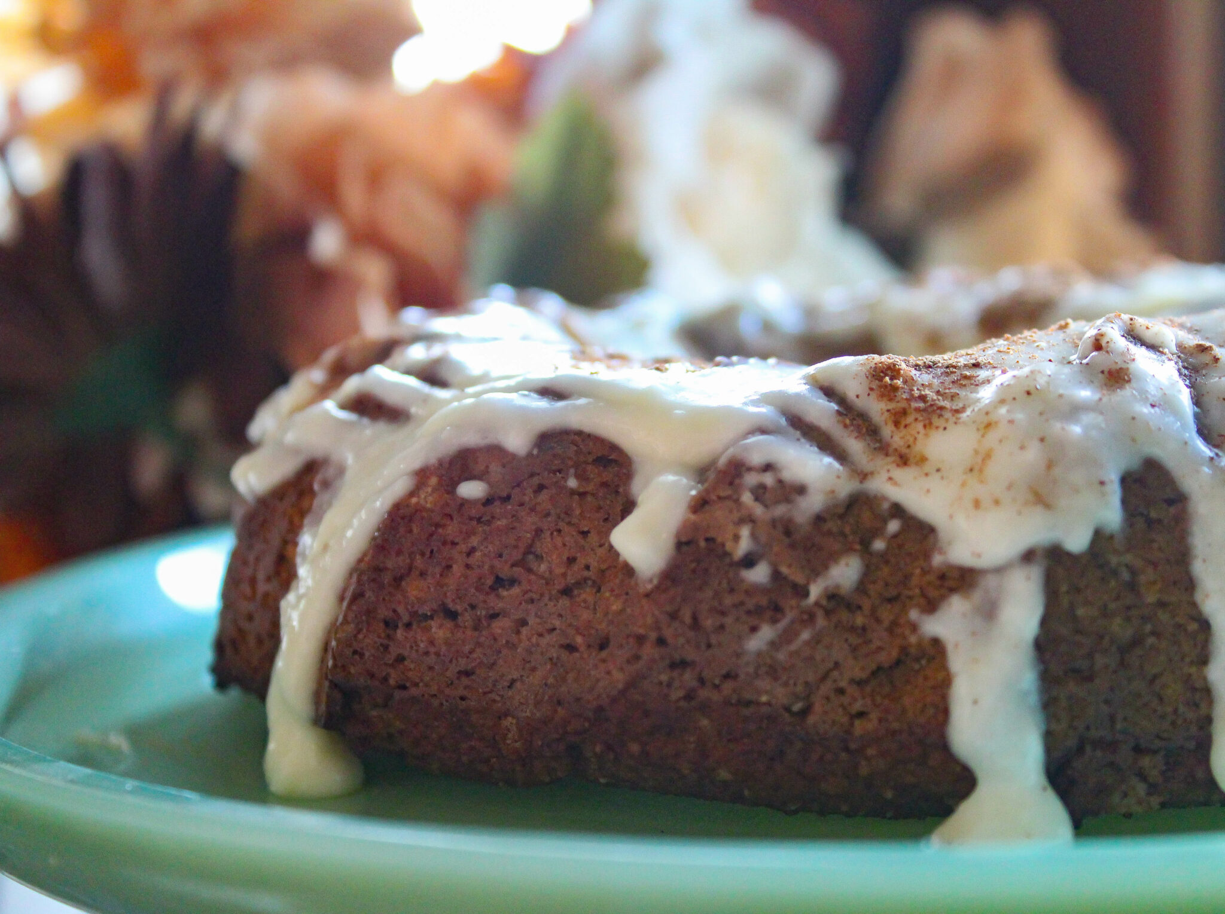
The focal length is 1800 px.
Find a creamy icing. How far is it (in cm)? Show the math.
Position in the image: (998, 709)
Endpoints: (987, 571), (1007, 838)
Size in the image = sqrt((1007 - 987)^2 + (838 - 571)^2) = 268 px
Actual size ≈ 4.1 cm
Depth = focal length * actual size / size in the image = 1800 * 4.1 / 268 = 27.5 cm
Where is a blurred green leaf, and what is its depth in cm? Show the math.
Position in the image: (560, 214)
Endpoints: (548, 288), (575, 92)
Size in the image = sqrt((575 - 548)^2 + (288 - 92)^2) = 198 px
Actual size ≈ 5.2 cm
Depth = focal length * actual size / size in the image = 1800 * 5.2 / 198 = 47.3 cm
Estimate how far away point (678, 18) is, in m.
0.532
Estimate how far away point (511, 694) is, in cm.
29.3
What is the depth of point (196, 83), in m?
0.458
